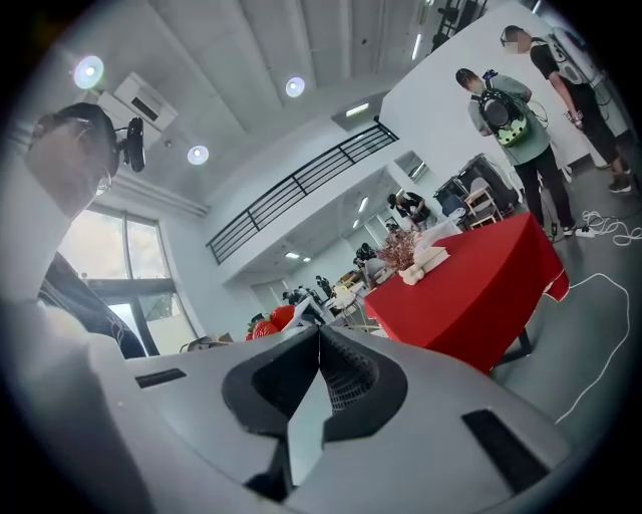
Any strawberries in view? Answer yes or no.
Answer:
yes
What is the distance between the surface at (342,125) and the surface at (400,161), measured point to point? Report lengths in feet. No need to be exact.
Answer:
7 ft
